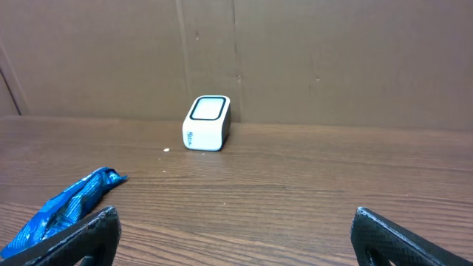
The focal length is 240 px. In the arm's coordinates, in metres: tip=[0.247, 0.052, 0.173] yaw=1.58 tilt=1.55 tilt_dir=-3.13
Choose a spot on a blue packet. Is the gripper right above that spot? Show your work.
Blue packet: pixel (69, 206)
Spot straight below the gripper: below the picture
Offset right in the picture ≈ -0.249 m
Offset up in the picture ≈ 0.189 m
Picture right, in the arm's axes = (cos(yaw), sin(yaw)) = (cos(1.58), sin(1.58)) = (-0.009, 1.000)
Picture up, in the arm's axes = (-sin(yaw), cos(yaw)) = (-1.000, -0.009)
Move = offset right × picture right + offset up × picture up = -0.249 × (-0.009, 1.000) + 0.189 × (-1.000, -0.009) = (-0.187, -0.251) m
Target = tip + move = (0.247, 0.052) + (-0.187, -0.251) = (0.060, -0.199) m
Distance to move = √((-0.187)² + (-0.251)²) = 0.313 m
Lined up (within 0.02 m)? 0.313 ≥ 0.02, so no
